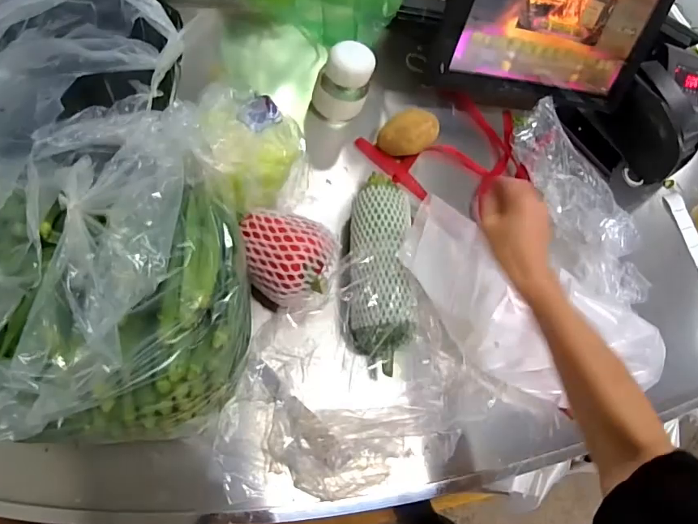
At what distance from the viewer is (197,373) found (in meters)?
0.431

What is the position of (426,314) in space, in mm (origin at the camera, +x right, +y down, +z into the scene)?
(89, 61, 575)

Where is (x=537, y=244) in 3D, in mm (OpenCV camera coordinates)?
(188, -16, 476)

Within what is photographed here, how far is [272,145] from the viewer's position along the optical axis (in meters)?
0.541

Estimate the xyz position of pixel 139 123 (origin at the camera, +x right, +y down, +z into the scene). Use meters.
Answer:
(-0.223, -0.136, 0.474)

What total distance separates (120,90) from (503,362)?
0.594 meters

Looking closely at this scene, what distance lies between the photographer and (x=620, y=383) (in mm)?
380

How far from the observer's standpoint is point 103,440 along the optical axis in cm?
40.8

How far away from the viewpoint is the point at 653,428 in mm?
358

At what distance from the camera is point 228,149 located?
20.72 inches

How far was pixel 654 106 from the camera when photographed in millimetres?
791

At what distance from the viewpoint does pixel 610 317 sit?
630 millimetres

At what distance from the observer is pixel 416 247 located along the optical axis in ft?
1.911

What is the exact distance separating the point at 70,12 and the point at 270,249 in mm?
441
